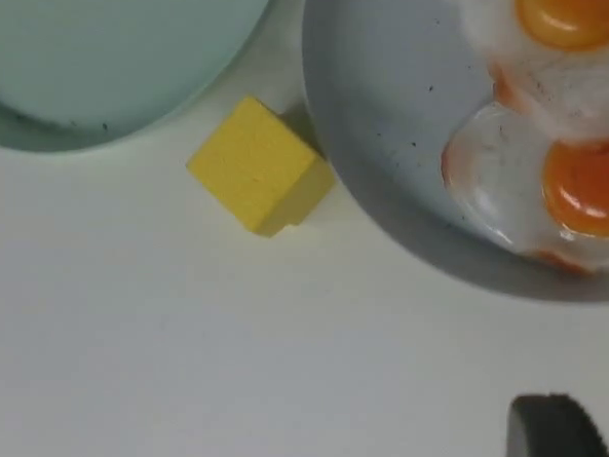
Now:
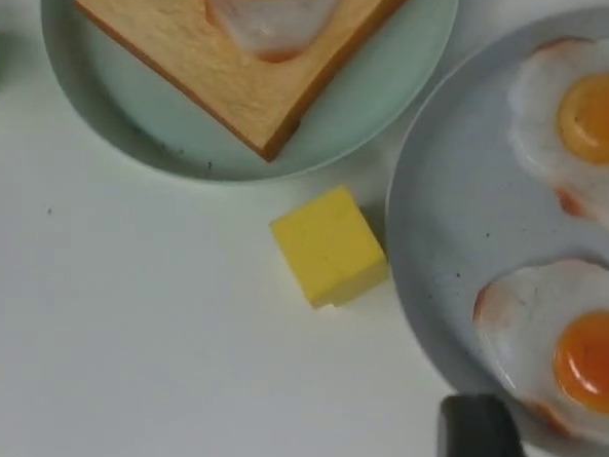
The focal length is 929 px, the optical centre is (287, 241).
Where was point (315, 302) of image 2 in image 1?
[262, 230]
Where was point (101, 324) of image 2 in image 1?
[65, 333]
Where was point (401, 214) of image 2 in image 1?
[326, 98]
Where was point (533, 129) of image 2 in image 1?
out of view
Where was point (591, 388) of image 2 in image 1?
[595, 213]
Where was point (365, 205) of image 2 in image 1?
[279, 111]
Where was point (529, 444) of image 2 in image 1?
[544, 300]
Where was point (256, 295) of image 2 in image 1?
[209, 245]
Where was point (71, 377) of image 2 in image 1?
[55, 399]
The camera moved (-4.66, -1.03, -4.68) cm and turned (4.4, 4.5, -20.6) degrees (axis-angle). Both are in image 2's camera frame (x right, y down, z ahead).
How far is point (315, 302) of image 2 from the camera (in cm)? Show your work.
Match in image 1: (262, 230)
Lens distortion: small
Without the rotation = (262, 230) rotated by (-4.4, -4.5, 20.6) degrees = (183, 279)
Parallax in x = 183 - 315 = -132 px
Pixels from centre = 183 - 287 = -104 px
Depth = (focal length * move right - pixels from centre * move ahead) / parallax = (929 * (-4.66) - (-104) * (-4.68)) / (-132) = (-4329.14 - 486.72) / (-132) = -4815.86 / (-132) = 36.5 cm
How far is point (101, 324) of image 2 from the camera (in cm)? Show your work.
Match in image 1: (65, 333)
Lens distortion: small
Without the rotation = (65, 333) rotated by (-4.4, -4.5, 20.6) degrees = (-46, 307)
Parallax in x = -46 - 101 = -147 px
Pixels from centre = -46 - 287 = -333 px
Depth = (focal length * move right - pixels from centre * move ahead) / parallax = (929 * (-4.66) - (-333) * (-4.68)) / (-147) = (-4329.14 - 1558.44) / (-147) = -5887.58 / (-147) = 40.1 cm
